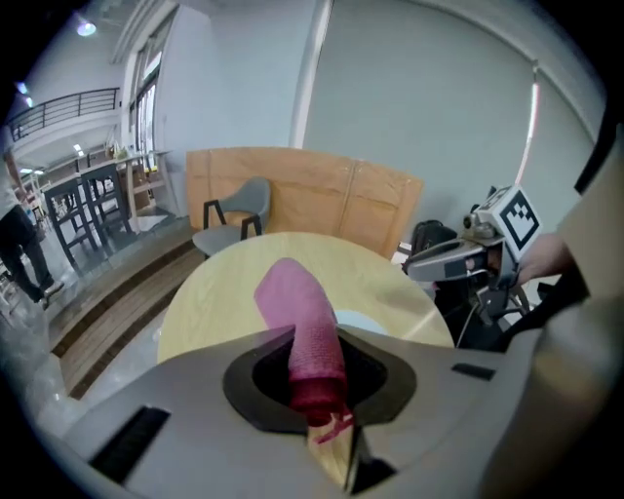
What is the depth value of the point at (307, 159)?
[A] 0.83 meters
[B] 0.57 meters
[A] 0.83 meters
What's the distance from my viewpoint to the point at (326, 205)?
[A] 1.91 meters
[B] 3.91 meters
[C] 0.93 meters
[C] 0.93 meters
What's the distance to the point at (428, 211) from the camera position?
[A] 0.94 meters
[B] 0.54 meters
[A] 0.94 meters
Estimate the distance from the camera to the point at (301, 296).
[A] 0.22 meters
[B] 0.11 meters
[C] 0.47 meters
[B] 0.11 meters
